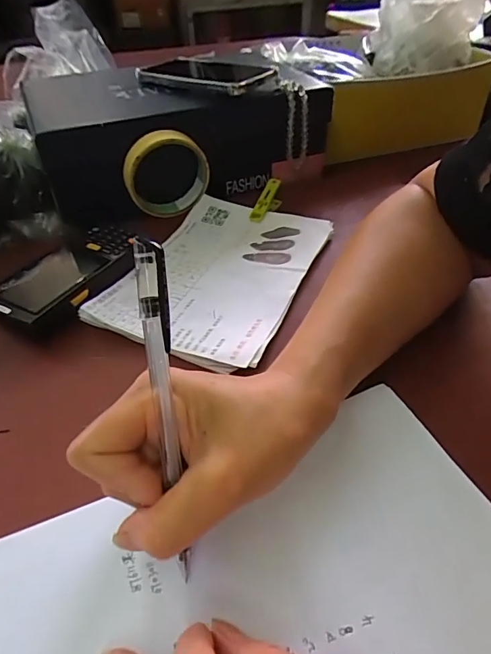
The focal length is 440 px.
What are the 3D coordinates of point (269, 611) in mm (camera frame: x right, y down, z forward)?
(11, 134, 206)

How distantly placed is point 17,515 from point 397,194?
1.116 feet

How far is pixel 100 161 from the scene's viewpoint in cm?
45.4

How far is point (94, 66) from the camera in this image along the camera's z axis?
61.4cm

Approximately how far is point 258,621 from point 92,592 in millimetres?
82

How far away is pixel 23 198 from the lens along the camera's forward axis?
436 mm

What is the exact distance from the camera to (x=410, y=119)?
572 mm

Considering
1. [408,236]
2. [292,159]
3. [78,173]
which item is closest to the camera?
[408,236]

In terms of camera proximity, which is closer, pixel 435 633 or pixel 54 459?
pixel 435 633

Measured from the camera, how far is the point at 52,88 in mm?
533

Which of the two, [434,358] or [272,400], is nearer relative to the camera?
[272,400]

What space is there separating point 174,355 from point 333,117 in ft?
1.181

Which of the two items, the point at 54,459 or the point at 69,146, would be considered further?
the point at 69,146

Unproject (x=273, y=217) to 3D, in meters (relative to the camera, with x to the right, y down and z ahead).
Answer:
(0.029, -0.114, 0.453)

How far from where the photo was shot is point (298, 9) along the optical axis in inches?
80.27

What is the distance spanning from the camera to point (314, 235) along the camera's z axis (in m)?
0.429

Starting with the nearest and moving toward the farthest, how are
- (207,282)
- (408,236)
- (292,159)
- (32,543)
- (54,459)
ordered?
1. (32,543)
2. (54,459)
3. (408,236)
4. (207,282)
5. (292,159)

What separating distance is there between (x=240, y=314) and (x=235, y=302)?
19 millimetres

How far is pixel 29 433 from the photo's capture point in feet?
0.940

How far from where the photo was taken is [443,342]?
0.323 metres

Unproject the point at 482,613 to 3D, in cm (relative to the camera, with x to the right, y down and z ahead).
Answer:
(10.5, 12.6, 19.4)

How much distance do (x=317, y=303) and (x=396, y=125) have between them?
398 millimetres

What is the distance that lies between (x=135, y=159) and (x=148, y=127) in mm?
42
